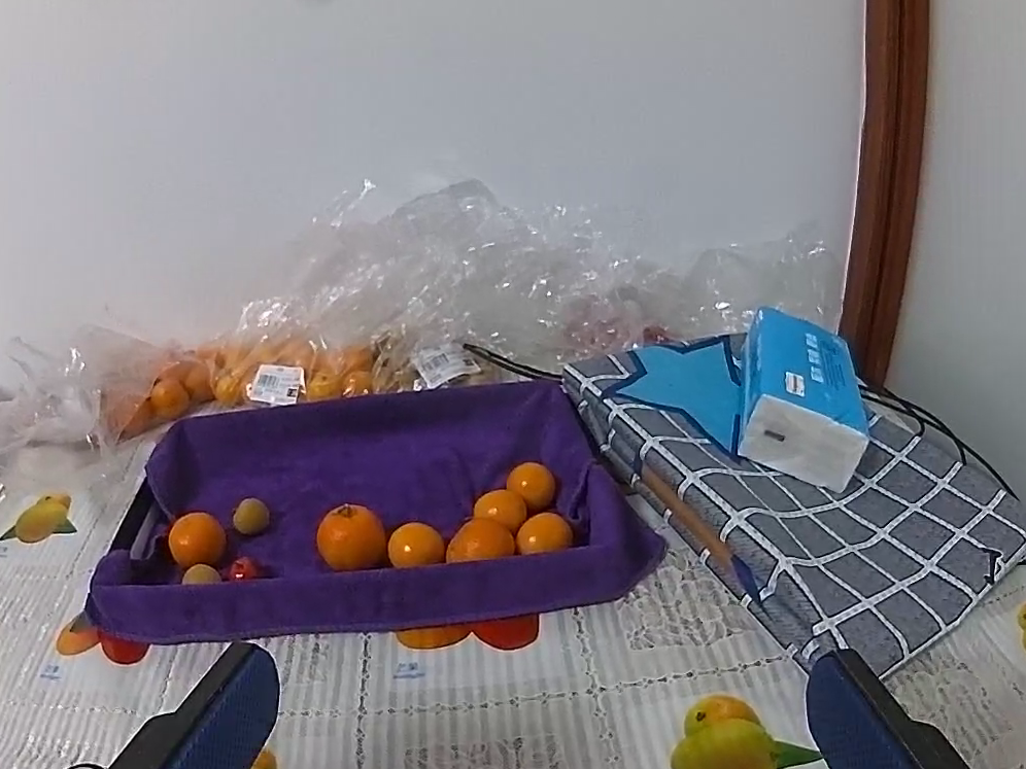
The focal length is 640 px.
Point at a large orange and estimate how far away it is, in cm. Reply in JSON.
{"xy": [351, 538], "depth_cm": 37.0}
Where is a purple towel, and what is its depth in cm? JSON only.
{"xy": [408, 454], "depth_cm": 49.0}
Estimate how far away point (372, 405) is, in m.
0.503
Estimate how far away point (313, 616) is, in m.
0.341
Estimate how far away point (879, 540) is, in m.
0.384
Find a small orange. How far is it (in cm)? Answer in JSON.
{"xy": [482, 538], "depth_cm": 36.4}
